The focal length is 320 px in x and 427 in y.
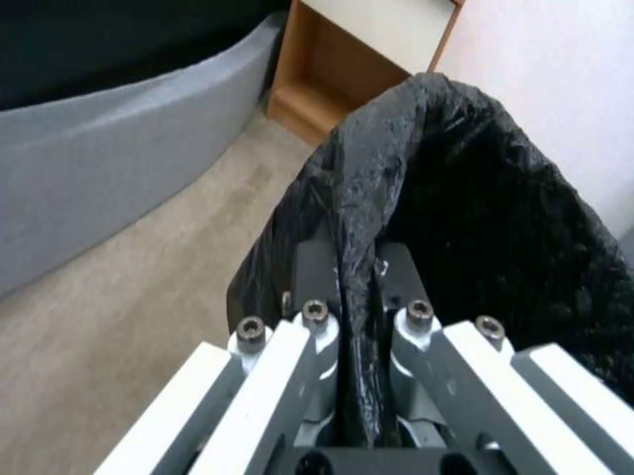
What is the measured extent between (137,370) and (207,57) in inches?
18.44

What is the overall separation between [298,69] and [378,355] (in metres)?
1.080

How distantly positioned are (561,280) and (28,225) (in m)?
0.583

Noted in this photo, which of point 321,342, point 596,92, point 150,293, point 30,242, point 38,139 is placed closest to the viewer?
point 321,342

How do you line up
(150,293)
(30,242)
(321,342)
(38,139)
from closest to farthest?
(321,342) < (38,139) < (30,242) < (150,293)

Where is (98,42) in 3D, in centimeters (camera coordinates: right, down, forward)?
(-29.7, -19.6, 42.9)

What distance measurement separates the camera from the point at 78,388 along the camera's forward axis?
1.340 feet

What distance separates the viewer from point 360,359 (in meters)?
0.094

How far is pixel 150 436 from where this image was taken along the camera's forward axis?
0.201 ft

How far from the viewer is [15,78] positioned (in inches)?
14.24

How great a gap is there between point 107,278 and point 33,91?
0.714 ft

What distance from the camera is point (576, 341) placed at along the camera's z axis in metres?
0.214

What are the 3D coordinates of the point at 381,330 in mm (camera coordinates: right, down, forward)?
(18, 21, 96)

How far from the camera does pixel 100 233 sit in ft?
1.721

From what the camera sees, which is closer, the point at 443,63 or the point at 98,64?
the point at 98,64

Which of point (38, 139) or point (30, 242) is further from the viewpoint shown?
point (30, 242)

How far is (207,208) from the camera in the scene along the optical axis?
67.8cm

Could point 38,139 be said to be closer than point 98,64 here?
Yes

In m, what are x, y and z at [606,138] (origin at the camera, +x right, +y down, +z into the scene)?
(0.921, -0.238, 1.035)

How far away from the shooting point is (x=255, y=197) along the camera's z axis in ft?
2.493

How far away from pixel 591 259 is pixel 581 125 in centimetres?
110.9

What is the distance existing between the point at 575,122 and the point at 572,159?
9.4 cm

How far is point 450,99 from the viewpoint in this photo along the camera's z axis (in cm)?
18.0
